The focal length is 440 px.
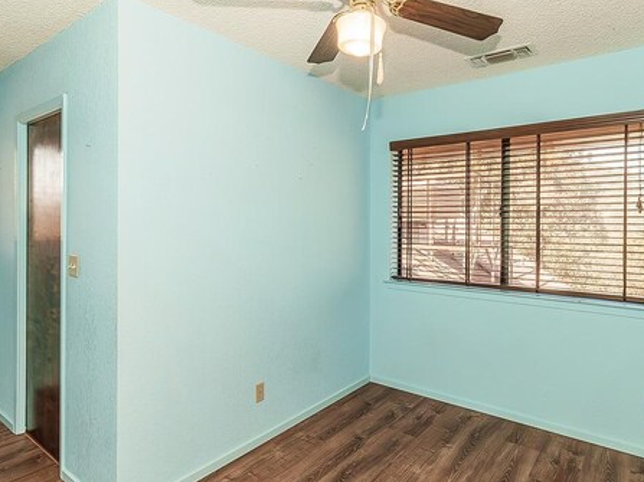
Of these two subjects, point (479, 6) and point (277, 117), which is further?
point (277, 117)

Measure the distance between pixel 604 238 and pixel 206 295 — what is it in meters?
2.44

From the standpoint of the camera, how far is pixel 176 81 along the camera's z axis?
7.42ft

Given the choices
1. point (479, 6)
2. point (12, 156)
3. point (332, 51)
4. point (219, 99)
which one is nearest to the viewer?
point (332, 51)

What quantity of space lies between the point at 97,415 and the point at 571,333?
2788mm

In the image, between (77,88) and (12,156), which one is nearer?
(77,88)

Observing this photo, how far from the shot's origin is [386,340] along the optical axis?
12.2 feet

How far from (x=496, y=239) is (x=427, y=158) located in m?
0.85

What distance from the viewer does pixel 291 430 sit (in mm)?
2982

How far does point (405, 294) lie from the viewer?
3598mm

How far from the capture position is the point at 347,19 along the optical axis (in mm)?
1390

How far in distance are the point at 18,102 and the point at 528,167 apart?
11.2 ft

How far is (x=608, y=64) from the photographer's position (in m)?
2.61

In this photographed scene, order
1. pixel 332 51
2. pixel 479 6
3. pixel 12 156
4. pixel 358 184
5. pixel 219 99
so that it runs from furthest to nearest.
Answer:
pixel 358 184
pixel 12 156
pixel 219 99
pixel 479 6
pixel 332 51

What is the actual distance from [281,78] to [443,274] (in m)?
1.89

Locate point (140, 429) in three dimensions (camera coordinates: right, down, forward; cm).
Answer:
(-87, 91, 218)

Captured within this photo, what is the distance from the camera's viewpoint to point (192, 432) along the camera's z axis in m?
2.42

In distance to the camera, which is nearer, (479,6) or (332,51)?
(332,51)

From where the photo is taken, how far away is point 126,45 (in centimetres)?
204

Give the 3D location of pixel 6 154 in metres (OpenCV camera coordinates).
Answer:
(-2.14, -0.59, 3.04)

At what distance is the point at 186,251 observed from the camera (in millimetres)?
2357

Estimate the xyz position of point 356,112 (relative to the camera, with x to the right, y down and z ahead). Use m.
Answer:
(0.29, -1.07, 3.59)

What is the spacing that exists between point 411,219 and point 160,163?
6.82 feet
